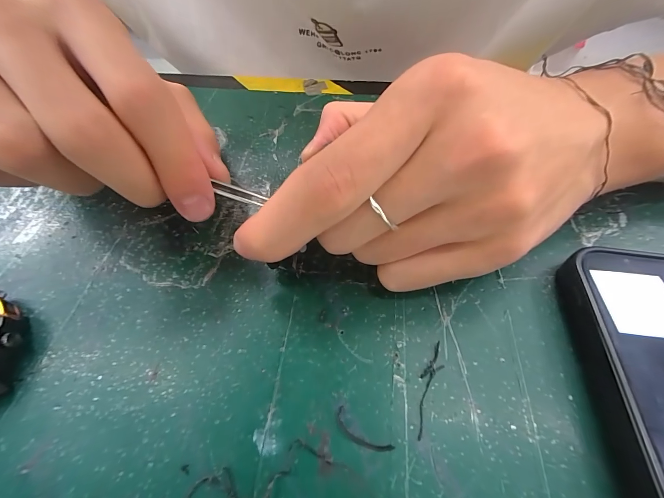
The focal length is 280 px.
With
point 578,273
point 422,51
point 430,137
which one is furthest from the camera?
point 422,51

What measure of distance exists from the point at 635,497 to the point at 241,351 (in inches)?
4.79

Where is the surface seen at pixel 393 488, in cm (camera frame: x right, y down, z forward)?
(1.8, 7.0, 8.3)

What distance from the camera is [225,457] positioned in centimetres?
8.8

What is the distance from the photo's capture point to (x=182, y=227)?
13.7cm

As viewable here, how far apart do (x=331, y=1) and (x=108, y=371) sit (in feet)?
0.763

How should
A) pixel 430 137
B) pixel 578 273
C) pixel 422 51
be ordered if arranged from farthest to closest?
1. pixel 422 51
2. pixel 578 273
3. pixel 430 137

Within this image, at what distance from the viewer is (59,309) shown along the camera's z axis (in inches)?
4.60

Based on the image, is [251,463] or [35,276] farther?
[35,276]

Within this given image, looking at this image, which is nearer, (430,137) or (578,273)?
(430,137)

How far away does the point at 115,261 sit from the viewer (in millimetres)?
128

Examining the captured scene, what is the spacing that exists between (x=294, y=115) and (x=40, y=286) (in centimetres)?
16.3

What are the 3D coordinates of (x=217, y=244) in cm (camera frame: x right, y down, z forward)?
(-5.3, -0.2, 13.2)

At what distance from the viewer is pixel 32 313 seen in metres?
0.115

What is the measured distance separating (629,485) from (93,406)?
16.4 centimetres

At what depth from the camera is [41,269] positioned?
12.9cm

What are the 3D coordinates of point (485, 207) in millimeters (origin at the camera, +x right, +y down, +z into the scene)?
(46, -12, 84)

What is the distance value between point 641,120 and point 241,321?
0.174 meters

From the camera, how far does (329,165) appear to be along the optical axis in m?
0.076

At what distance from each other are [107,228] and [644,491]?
0.215m

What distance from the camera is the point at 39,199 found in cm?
15.2

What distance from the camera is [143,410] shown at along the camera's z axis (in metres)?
0.095
